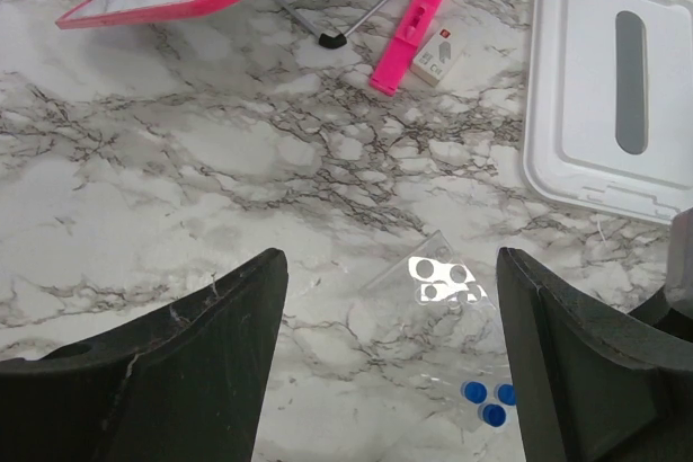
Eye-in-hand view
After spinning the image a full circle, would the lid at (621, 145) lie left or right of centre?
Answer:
Right
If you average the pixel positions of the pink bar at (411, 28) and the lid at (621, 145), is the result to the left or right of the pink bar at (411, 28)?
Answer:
Right
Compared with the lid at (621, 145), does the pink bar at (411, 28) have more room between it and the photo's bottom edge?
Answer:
Yes
